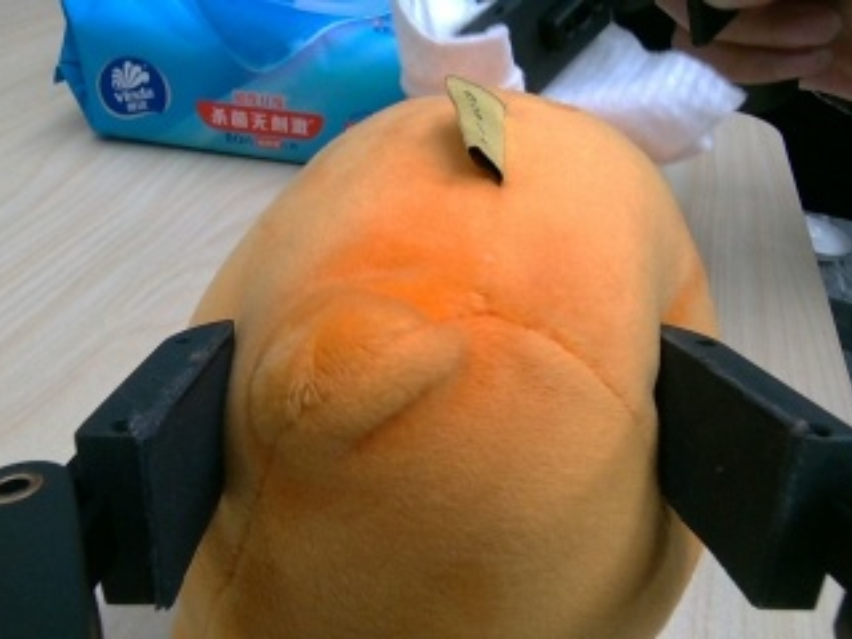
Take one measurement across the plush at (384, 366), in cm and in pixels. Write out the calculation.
Physical size ≈ 5.9 cm
Edges: (236, 358), (653, 381)
Apparent size = √((653 - 236)² + (381 - 358)²) = 418 px
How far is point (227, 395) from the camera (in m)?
0.086
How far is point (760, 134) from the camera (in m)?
0.365
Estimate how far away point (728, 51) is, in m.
0.188
